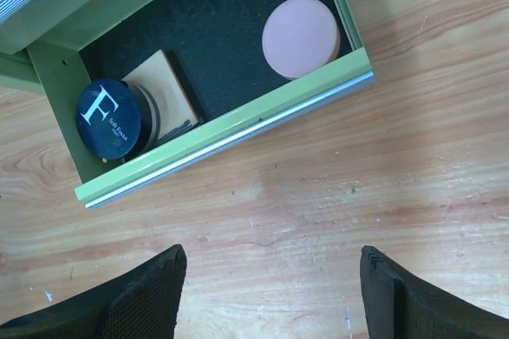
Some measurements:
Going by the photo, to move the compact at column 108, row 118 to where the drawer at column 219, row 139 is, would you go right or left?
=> right
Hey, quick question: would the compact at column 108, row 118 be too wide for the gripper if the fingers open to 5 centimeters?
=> yes
